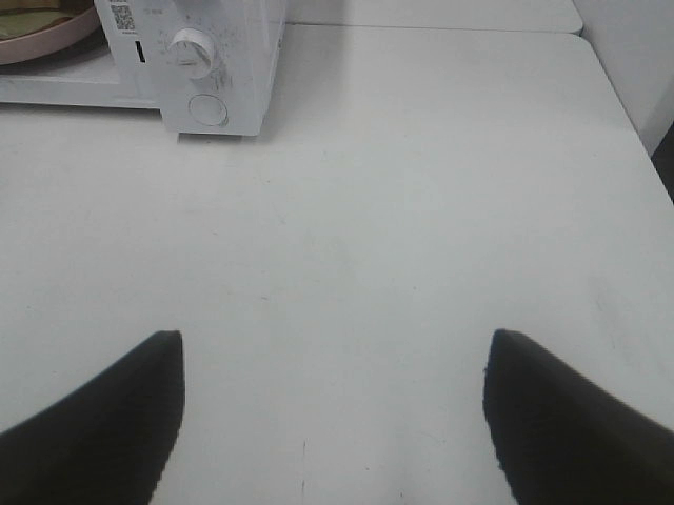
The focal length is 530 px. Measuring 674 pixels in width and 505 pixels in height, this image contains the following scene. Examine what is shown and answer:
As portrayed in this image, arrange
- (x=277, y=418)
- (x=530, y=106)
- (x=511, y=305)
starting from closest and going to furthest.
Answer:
(x=277, y=418) < (x=511, y=305) < (x=530, y=106)

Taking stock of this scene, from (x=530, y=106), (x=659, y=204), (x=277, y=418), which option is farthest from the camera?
(x=530, y=106)

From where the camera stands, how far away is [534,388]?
9.7cm

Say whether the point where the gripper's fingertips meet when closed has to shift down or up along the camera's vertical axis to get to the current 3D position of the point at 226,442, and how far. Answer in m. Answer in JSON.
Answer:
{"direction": "down", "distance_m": 0.107}

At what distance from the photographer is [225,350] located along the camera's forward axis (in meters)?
0.39

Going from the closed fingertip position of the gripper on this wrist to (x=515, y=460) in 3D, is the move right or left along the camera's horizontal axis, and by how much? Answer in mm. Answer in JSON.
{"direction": "right", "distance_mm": 36}

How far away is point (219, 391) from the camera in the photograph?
1.217 feet

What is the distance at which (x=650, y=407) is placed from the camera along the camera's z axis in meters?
0.37

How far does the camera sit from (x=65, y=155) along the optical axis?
1.713 ft

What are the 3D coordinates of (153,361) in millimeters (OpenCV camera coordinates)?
(-34, 24, 100)

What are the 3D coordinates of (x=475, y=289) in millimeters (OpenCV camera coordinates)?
(113, 46, 429)

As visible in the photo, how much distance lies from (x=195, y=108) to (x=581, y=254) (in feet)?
1.22

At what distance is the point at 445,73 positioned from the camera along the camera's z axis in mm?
623

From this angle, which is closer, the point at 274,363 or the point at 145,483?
the point at 145,483

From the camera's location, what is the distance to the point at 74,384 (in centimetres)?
37.3

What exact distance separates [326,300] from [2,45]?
38.6 cm

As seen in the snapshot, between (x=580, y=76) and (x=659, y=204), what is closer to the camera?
(x=659, y=204)

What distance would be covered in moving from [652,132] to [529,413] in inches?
22.16

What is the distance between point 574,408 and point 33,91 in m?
0.56

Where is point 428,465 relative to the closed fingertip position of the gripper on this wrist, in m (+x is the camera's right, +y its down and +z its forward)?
(0.059, 0.119, 0.222)

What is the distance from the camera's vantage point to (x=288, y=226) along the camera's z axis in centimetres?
46.8

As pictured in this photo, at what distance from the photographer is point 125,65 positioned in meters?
0.47

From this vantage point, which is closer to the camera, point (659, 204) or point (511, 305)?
point (511, 305)

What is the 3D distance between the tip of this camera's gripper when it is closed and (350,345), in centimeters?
28.0

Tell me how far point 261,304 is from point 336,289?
61 mm

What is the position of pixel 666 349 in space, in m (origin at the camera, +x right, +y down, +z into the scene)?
(0.247, 0.088, 0.398)

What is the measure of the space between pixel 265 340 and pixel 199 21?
0.856 ft
